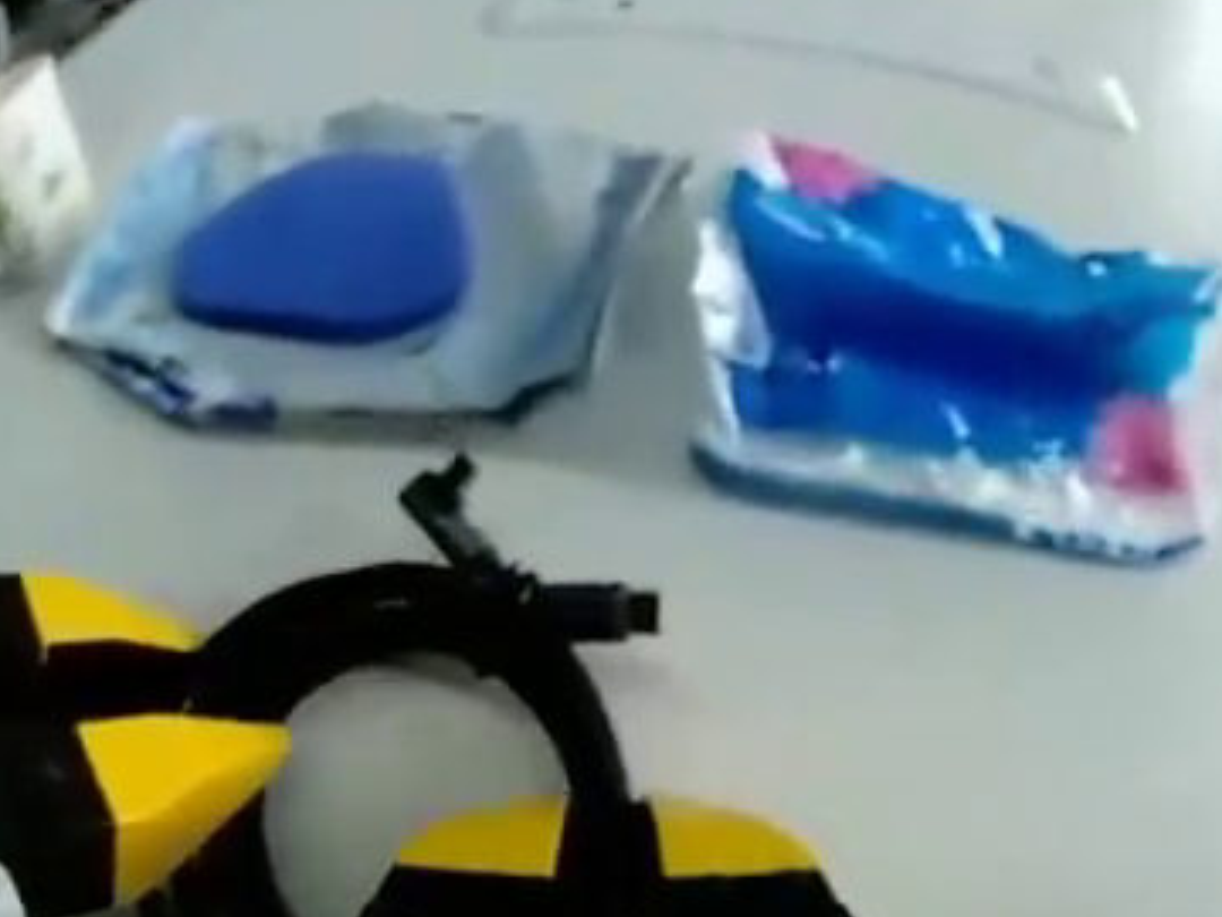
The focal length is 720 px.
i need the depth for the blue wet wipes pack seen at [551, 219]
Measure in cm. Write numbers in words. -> nineteen centimetres
